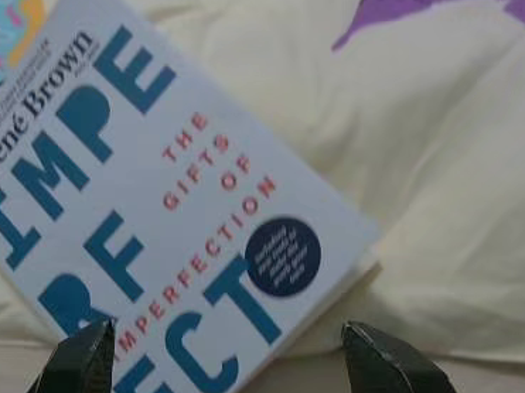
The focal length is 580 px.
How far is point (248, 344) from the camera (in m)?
0.24
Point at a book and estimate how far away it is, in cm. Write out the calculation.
Location: (128, 195)
Endpoints: (42, 317), (235, 102)
Span in the image = sqrt((235 - 42)^2 + (317 - 102)^2) = 289 px
Real span: about 13.7 cm
Depth = focal length * real span / span in the image = 580 * 13.7 / 289 = 27.5 cm
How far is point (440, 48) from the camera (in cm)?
28.7
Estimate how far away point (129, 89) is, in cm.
27.4
